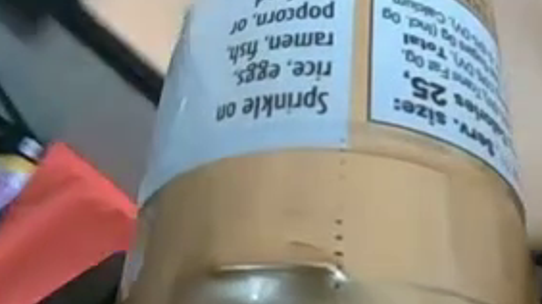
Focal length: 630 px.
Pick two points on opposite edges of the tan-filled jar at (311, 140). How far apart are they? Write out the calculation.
Actual size ≈ 4.9 cm
Edge pixels: (154, 140), (510, 140)
Size in the image = 510 - 154 = 356 px
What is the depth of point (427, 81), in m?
0.079
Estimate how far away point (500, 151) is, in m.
0.083
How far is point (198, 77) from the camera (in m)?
0.087
